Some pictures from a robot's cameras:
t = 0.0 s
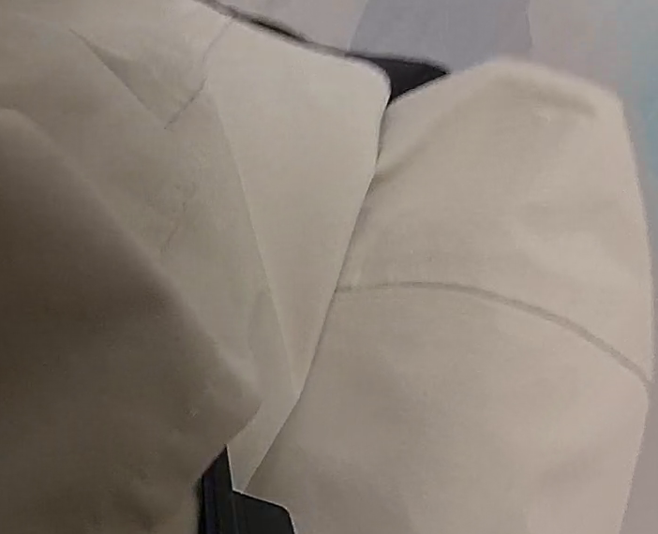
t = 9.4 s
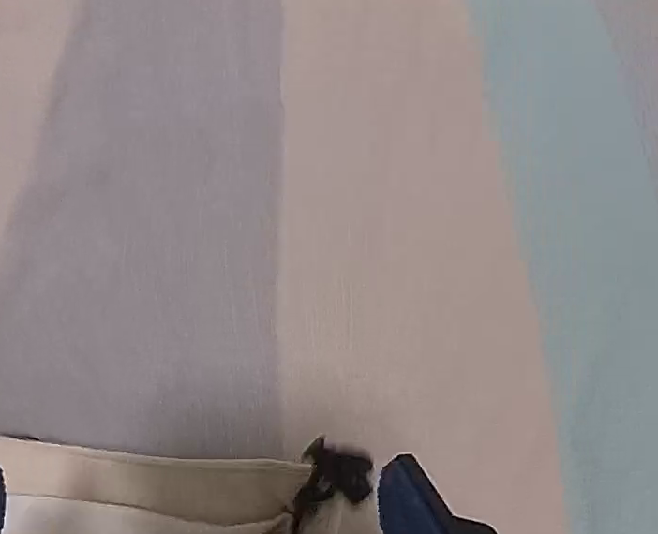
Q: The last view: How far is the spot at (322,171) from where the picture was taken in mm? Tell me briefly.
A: Somewhere near 358 mm.
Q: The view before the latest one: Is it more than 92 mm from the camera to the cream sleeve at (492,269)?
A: Yes
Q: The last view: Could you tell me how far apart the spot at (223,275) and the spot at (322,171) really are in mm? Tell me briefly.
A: Approximately 96 mm.
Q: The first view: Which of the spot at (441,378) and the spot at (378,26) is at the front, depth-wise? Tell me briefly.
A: That would be the spot at (441,378).
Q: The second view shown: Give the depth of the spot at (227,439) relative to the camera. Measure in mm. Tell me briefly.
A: The camera is 260 mm from the spot at (227,439).
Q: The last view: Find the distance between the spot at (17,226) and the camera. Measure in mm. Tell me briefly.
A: Looks like 299 mm.
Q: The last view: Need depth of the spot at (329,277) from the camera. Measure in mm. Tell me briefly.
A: 323 mm from the camera.
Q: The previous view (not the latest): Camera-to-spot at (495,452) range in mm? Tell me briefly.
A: Around 137 mm.
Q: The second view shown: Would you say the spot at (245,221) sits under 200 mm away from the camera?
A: No
